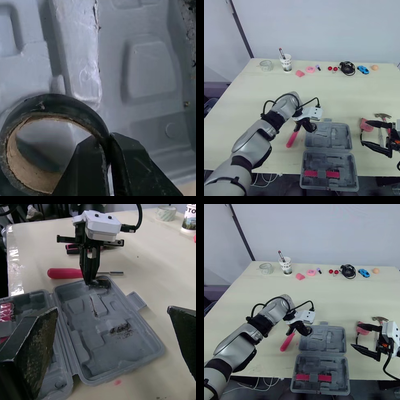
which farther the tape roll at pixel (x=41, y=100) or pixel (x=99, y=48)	Pixel (x=99, y=48).
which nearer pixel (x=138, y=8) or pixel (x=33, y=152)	Pixel (x=33, y=152).
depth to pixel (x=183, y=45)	5.2 inches.
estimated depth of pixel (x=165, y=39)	5.2 inches.
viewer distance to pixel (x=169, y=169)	4.5 inches.
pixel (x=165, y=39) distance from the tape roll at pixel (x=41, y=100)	2.8 inches.
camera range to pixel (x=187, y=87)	5.2 inches.
